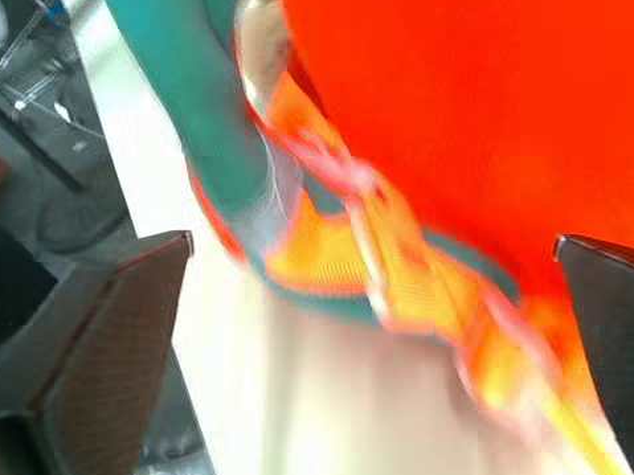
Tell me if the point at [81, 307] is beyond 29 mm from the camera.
Yep.
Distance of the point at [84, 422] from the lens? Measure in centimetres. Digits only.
6.5
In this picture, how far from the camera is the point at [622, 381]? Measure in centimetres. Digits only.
7.9
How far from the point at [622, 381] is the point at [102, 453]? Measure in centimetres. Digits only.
7.6
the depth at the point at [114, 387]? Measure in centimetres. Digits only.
7.1
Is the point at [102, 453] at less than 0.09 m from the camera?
Yep.
